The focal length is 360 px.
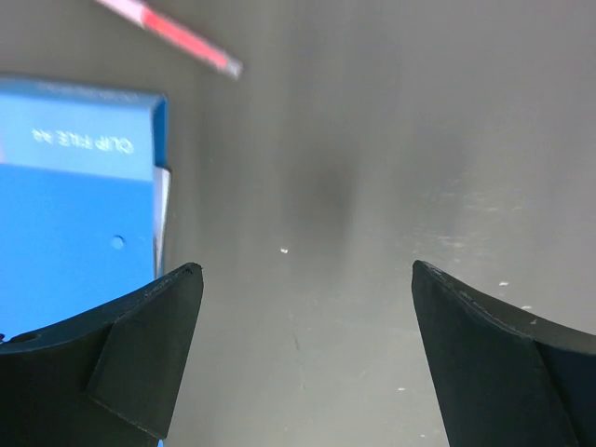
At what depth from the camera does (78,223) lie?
0.204 metres

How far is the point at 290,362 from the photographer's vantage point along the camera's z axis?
236 millimetres

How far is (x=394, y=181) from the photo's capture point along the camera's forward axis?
0.200 m

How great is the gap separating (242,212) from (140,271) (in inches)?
2.70

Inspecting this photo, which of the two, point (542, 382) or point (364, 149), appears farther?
point (364, 149)

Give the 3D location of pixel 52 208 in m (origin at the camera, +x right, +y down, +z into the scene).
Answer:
(-0.141, -0.009, 0.202)

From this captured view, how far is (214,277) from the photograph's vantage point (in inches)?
8.79

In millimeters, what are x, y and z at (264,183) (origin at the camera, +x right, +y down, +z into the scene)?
(-21, -23, 205)

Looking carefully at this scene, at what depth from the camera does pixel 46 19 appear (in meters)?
0.190

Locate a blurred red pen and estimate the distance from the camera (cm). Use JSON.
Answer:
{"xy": [182, 37], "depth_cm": 18.3}

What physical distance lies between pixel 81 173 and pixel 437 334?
0.627ft

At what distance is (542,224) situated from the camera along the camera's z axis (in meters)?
0.200

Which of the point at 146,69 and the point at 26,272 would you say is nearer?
the point at 146,69

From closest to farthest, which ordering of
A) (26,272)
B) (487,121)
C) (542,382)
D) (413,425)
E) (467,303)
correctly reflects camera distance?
(542,382), (467,303), (487,121), (26,272), (413,425)

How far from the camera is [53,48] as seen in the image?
194 mm

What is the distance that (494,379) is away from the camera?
82mm

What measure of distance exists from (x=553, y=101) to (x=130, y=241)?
0.237m

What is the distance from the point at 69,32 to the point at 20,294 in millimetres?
157
